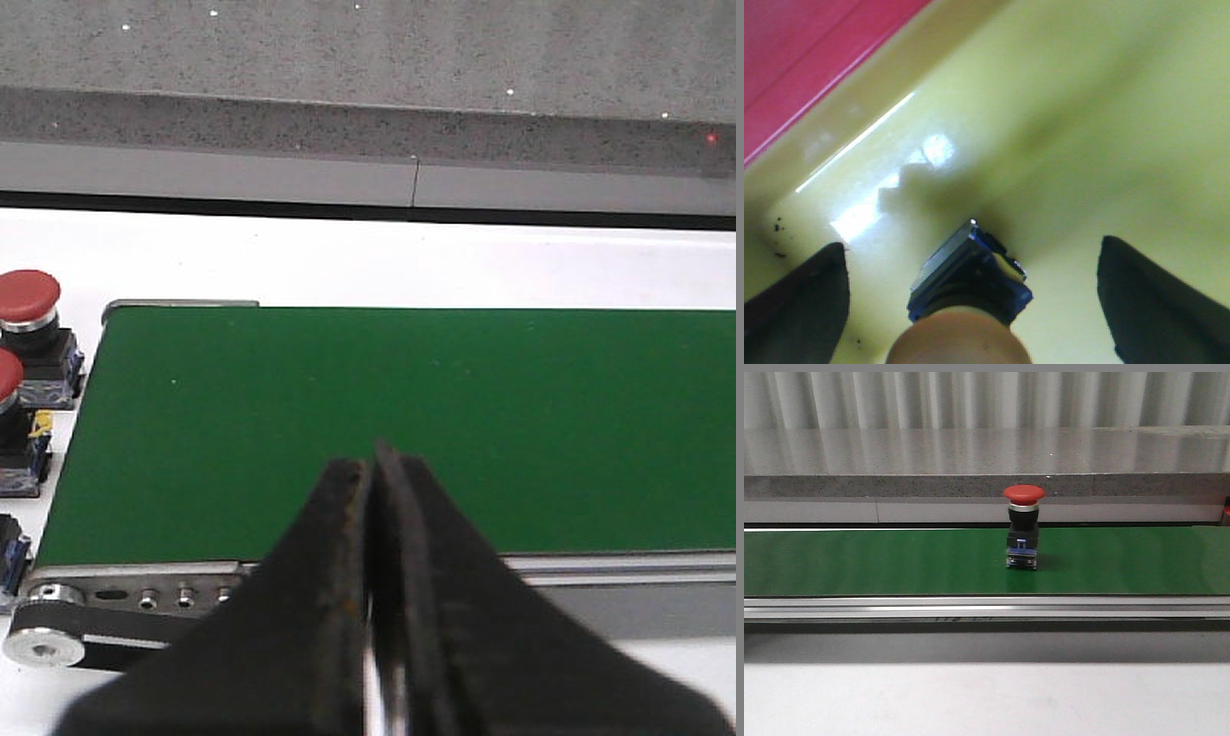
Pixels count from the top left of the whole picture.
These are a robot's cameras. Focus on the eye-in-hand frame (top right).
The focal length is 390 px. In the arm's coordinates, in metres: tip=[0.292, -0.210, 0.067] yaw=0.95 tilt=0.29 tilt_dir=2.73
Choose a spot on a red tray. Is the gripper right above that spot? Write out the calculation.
Red tray: pixel (790, 52)
Going straight down, the gripper lands at: (984, 253)
Offset right in the image ≈ -0.079 m
Offset up in the image ≈ 0.076 m
Image right, in the arm's axes = (cos(yaw), sin(yaw)) = (cos(0.95), sin(0.95)) = (0.582, 0.813)
Image up, in the arm's axes = (-sin(yaw), cos(yaw)) = (-0.813, 0.582)
Move = offset right × image right + offset up × image up = -0.079 × (0.582, 0.813) + 0.076 × (-0.813, 0.582) = (-0.108, -0.020) m
Goal = tip + move = (0.292, -0.210) + (-0.108, -0.020) = (0.184, -0.230) m
Length of the move = √((-0.108)² + (-0.020)²) = 0.110 m
Lined up (within 0.02 m)? 0.110 ≥ 0.02, so no
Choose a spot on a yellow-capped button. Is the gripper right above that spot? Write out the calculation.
Yellow-capped button: pixel (970, 287)
Going straight down, the gripper lands at: (984, 253)
Offset right in the image ≈ -0.005 m
Offset up in the image ≈ -0.011 m
Image right, in the arm's axes = (cos(yaw), sin(yaw)) = (cos(0.95), sin(0.95)) = (0.582, 0.813)
Image up, in the arm's axes = (-sin(yaw), cos(yaw)) = (-0.813, 0.582)
Move = offset right × image right + offset up × image up = -0.005 × (0.582, 0.813) + (-0.011) × (-0.813, 0.582) = (0.006, -0.010) m
Goal = tip + move = (0.292, -0.210) + (0.006, -0.010) = (0.298, -0.220) m
Length of the move = √(0.006² + (-0.010)²) = 0.012 m
Lined up (within 0.02 m)? 0.012 < 0.02, so yes
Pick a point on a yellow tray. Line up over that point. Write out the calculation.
Yellow tray: pixel (1078, 124)
Going straight down, the gripper lands at: (984, 253)
Offset right in the image ≈ 0.038 m
Offset up in the image ≈ 0.043 m
Image right, in the arm's axes = (cos(yaw), sin(yaw)) = (cos(0.95), sin(0.95)) = (0.582, 0.813)
Image up, in the arm's axes = (-sin(yaw), cos(yaw)) = (-0.813, 0.582)
Move = offset right × image right + offset up × image up = 0.038 × (0.582, 0.813) + 0.043 × (-0.813, 0.582) = (-0.013, 0.056) m
Goal = tip + move = (0.292, -0.210) + (-0.013, 0.056) = (0.279, -0.154) m
Length of the move = √((-0.013)² + 0.056²) = 0.057 m
Lined up already (within 0.02 m)? 0.057 ≥ 0.02, so no
